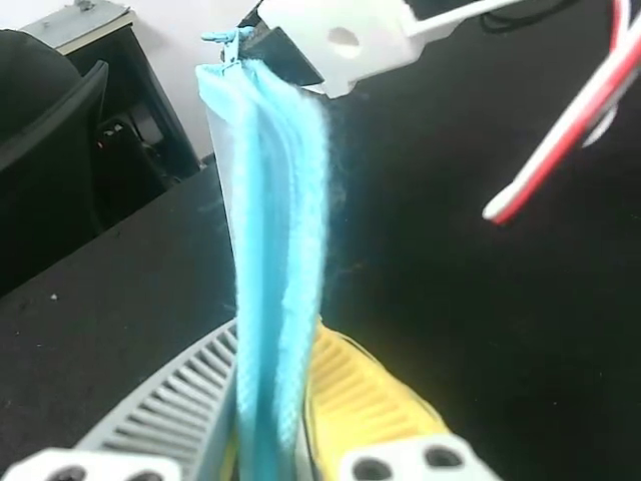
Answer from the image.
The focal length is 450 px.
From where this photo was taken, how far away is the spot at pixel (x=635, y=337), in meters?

Depth: 0.252 m.

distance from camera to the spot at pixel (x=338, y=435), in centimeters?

That's 8.8 cm.

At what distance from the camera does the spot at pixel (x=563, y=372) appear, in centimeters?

About 24.7 cm.

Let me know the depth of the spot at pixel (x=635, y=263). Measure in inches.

I'd estimate 11.1 in.

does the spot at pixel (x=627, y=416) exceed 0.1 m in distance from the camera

yes

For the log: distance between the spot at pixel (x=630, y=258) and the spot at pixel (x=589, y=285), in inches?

They're about 1.3 in apart.

